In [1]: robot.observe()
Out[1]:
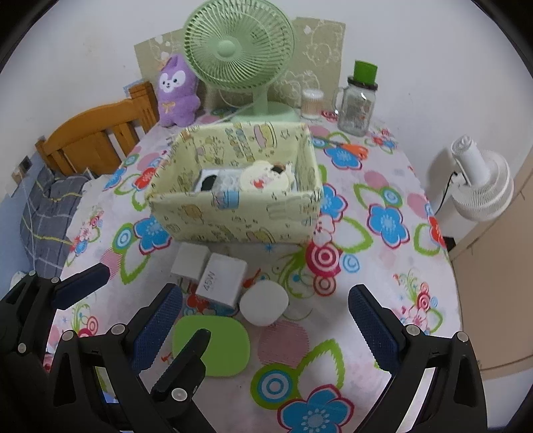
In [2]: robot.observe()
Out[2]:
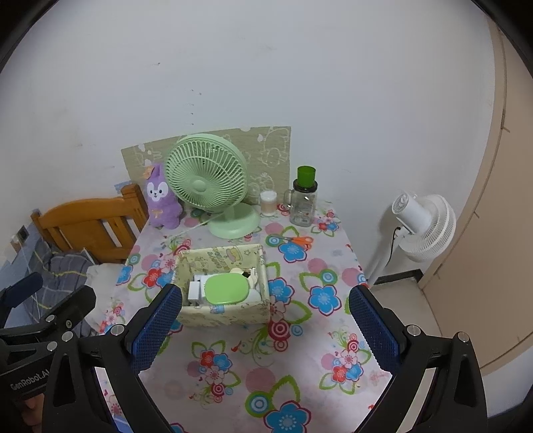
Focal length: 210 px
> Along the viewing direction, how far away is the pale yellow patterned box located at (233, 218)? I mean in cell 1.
221 mm, roughly.
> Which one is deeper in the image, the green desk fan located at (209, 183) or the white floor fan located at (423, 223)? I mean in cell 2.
The white floor fan sits farther back.
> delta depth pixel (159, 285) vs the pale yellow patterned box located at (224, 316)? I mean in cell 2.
Approximately 126 mm.
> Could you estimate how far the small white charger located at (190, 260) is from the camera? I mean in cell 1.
The depth is 240 mm.
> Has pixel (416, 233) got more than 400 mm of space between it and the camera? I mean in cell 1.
No
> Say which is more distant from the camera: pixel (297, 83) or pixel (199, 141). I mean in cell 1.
The farther one is pixel (297, 83).
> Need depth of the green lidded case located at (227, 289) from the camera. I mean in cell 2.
Somewhere near 404 mm.
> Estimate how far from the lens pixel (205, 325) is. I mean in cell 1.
209 mm or so.
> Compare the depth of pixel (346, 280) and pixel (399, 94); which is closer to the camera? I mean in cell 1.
pixel (346, 280)
